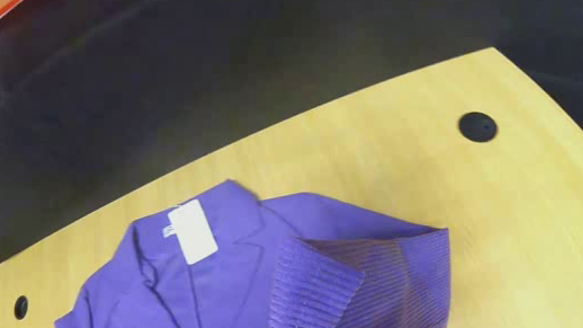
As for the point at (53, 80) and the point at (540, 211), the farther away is the point at (540, 211).
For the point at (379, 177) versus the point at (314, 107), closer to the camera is the point at (379, 177).
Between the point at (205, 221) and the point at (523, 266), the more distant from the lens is the point at (205, 221).
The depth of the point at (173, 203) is 20 in.
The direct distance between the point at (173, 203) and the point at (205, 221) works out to 3 in.
